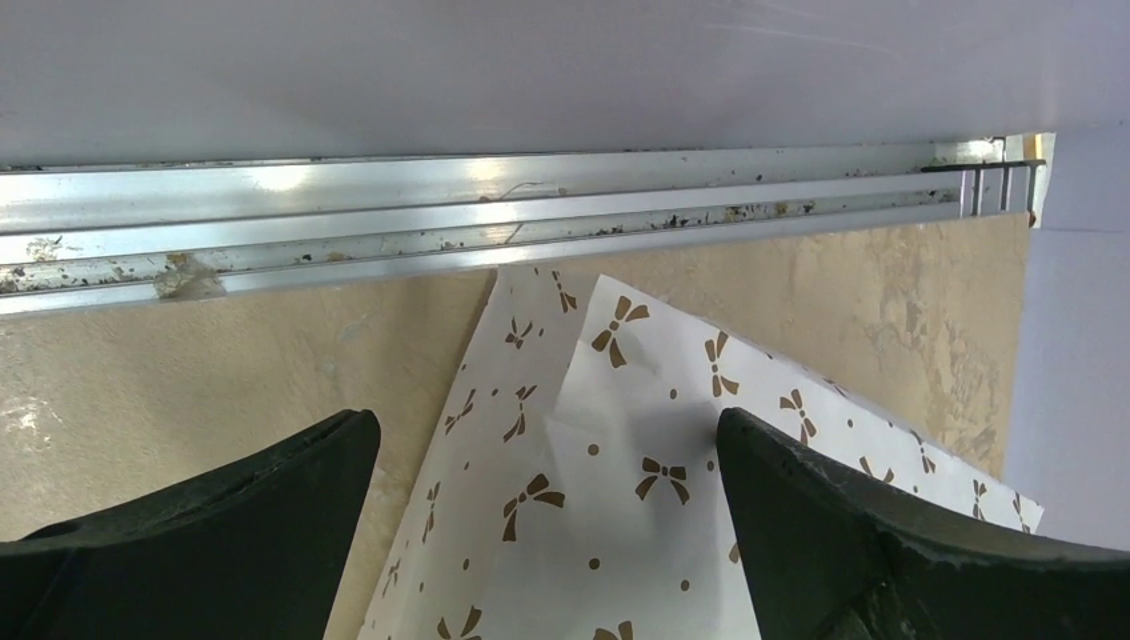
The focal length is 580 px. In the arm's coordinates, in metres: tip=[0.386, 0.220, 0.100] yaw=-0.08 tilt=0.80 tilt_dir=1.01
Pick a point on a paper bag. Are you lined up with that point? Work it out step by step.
Paper bag: pixel (566, 540)
Going straight down, the gripper lands at: (544, 418)
Gap right in the picture ≈ -0.004 m
Gap up in the picture ≈ -0.020 m
Picture right, in the arm's axes = (cos(yaw), sin(yaw)) = (cos(-0.08), sin(-0.08)) = (0.997, -0.080)
Picture up, in the arm's axes = (-sin(yaw), cos(yaw)) = (0.080, 0.997)
Move = gap right * picture right + gap up * picture up = -0.004 * (0.997, -0.080) + (-0.020) * (0.080, 0.997) = (-0.006, -0.020) m
Goal = tip + move = (0.386, 0.220) + (-0.006, -0.020) = (0.380, 0.200) m
Length of the move = sqrt((-0.006)^2 + (-0.020)^2) = 0.021 m
Lined up (within 0.02 m)? 0.021 >= 0.02, so no
